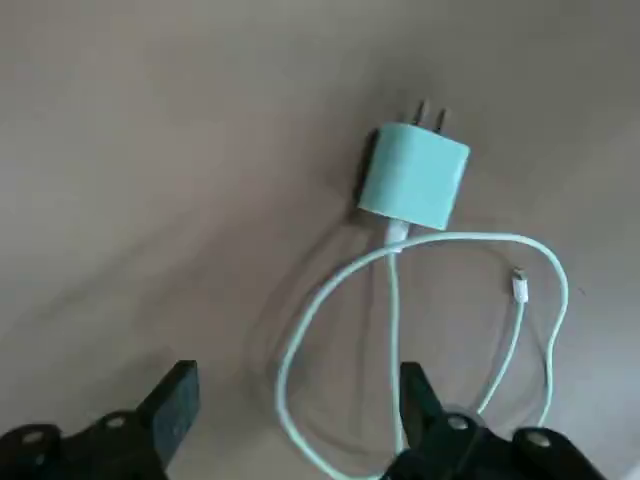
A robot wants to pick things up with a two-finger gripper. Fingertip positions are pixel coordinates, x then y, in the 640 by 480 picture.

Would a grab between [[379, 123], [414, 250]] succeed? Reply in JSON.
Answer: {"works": false, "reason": "blocked"}

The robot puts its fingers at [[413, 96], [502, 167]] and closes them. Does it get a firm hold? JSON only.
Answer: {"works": false, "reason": "slips"}

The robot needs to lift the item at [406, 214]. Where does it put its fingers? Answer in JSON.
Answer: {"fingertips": [[334, 160], [459, 192]]}

